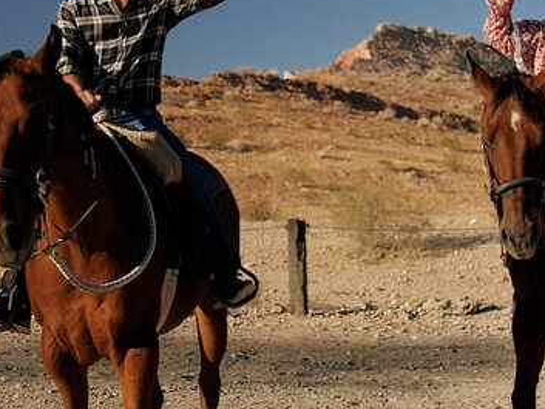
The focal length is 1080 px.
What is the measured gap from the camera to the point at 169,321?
18.5ft

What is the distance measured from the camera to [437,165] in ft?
105

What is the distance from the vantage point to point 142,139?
5.52m

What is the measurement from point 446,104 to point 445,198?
21.7 meters

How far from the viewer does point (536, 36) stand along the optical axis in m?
6.75

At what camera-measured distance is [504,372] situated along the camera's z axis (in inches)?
415

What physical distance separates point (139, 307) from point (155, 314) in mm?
138

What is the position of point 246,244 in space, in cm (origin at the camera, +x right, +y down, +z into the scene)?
(-49, 75, 2013)

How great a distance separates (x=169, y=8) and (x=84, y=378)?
6.46 ft

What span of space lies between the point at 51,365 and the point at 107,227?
30.9 inches

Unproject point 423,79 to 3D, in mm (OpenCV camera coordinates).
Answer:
(8097, -6691, 57420)

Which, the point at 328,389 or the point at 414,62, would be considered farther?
the point at 414,62

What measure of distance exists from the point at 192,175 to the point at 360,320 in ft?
27.9

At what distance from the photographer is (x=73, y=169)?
4815 millimetres

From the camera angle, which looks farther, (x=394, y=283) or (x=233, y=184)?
(x=233, y=184)

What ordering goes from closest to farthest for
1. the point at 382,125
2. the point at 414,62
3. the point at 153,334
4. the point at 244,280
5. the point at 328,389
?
the point at 153,334 < the point at 244,280 < the point at 328,389 < the point at 382,125 < the point at 414,62

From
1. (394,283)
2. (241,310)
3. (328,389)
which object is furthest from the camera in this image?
(394,283)

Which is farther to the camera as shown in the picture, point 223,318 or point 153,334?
point 223,318

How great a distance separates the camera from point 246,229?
67.9 feet

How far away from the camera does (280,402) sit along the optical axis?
9.12 metres

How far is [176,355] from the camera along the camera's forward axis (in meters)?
11.4

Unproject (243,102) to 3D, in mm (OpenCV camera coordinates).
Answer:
(-1154, -4016, 42476)

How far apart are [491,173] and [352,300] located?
1090 centimetres
